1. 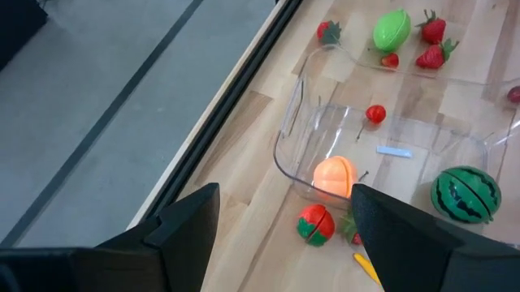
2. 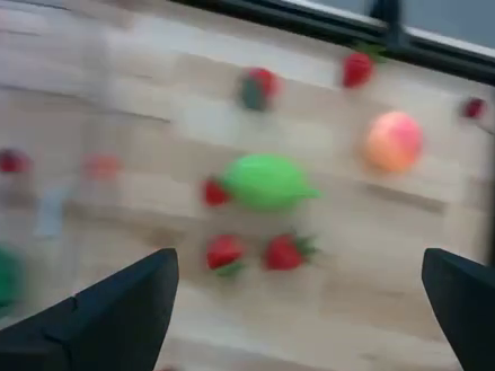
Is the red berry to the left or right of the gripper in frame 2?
Right

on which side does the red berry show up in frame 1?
Right

